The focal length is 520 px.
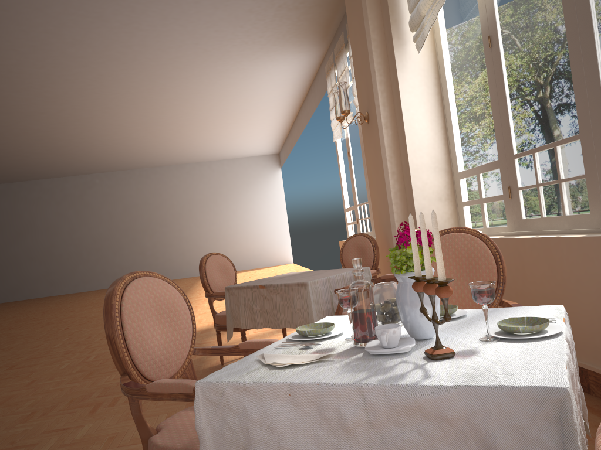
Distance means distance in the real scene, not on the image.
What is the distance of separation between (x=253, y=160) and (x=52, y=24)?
12201 mm

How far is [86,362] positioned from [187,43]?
15.8 ft

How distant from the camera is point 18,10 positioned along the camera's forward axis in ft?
19.9

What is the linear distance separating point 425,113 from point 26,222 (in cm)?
1695

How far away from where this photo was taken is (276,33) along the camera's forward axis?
7733 millimetres

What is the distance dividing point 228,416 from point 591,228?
2.28 meters

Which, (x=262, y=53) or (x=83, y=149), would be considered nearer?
(x=262, y=53)

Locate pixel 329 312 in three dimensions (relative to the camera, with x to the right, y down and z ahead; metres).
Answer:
(0.19, 0.54, 3.47)

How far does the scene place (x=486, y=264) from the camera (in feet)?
6.90

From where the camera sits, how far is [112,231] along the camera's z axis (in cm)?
1801

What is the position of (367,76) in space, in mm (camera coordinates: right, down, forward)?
(580, -1351, 4533)

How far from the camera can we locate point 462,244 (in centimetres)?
217

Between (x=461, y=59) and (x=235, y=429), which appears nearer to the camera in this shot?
(x=235, y=429)

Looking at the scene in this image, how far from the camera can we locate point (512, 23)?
10.3 feet

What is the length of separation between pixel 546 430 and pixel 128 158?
16368 mm

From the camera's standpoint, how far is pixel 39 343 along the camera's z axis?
22.8 feet

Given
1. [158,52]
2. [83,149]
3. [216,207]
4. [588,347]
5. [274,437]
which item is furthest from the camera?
[216,207]

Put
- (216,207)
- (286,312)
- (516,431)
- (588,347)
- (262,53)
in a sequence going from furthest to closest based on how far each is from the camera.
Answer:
(216,207) > (262,53) > (286,312) > (588,347) > (516,431)

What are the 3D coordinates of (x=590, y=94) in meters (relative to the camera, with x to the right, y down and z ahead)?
(1.42, -0.67, 2.55)

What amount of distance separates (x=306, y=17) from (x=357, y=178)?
2.36 metres

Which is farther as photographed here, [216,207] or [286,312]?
[216,207]

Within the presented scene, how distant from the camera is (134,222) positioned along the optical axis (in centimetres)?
1810

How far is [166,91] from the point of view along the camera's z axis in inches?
386
